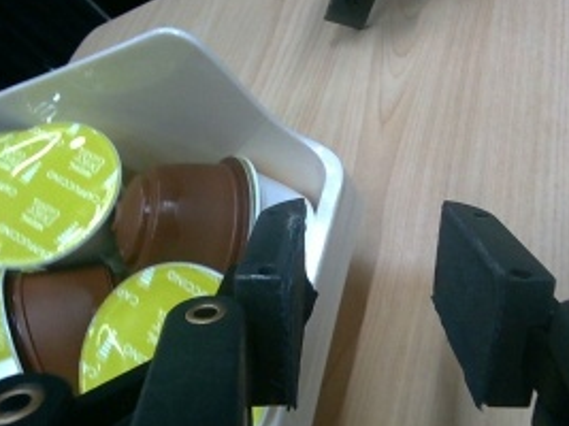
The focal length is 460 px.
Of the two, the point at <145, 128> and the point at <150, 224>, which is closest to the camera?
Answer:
point at <150, 224>
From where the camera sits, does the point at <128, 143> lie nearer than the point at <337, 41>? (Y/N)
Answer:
Y
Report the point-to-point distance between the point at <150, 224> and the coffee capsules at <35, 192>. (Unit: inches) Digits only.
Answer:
1.7
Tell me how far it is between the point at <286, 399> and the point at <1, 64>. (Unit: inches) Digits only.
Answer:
42.9
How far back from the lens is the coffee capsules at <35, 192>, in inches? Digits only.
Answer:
6.2
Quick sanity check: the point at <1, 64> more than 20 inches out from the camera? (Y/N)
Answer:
Y
